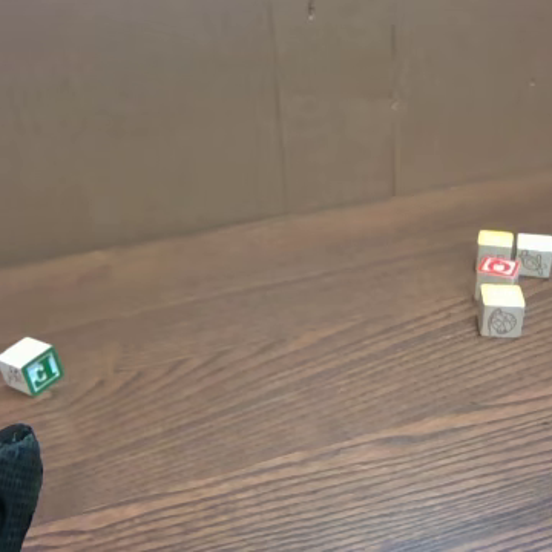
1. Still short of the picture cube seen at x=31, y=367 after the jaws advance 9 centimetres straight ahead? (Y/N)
Y
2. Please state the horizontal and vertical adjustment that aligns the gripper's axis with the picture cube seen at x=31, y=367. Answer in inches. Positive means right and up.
[-7.5, -5.7]
